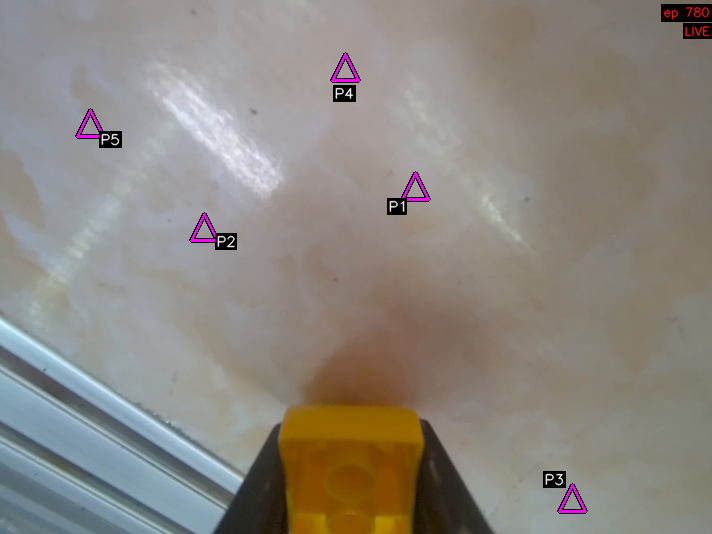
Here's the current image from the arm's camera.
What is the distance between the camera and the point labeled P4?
The point labeled P4 is at a depth of 68 millimetres.
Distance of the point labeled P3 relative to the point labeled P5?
Going straight from the point labeled P5 to the point labeled P3 covers 174 millimetres.
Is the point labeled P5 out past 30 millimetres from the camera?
yes
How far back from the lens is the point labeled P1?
The distance between the lens and the point labeled P1 is 79 millimetres.
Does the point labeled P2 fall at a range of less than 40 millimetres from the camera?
no
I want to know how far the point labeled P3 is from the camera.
In camera coordinates, the point labeled P3 has a depth of 126 millimetres.
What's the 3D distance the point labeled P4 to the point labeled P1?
The point labeled P1 lies at a distance from the point labeled P4 of about 28 millimetres.
